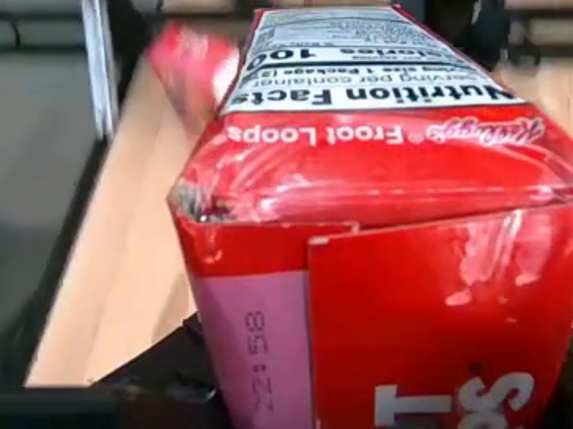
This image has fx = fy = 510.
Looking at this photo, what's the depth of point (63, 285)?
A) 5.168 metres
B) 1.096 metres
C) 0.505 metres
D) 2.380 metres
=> C) 0.505 metres
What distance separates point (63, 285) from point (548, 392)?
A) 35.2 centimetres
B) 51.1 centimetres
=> B) 51.1 centimetres
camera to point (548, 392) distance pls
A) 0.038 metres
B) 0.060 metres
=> B) 0.060 metres
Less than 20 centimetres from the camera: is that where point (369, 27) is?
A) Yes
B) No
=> A) Yes
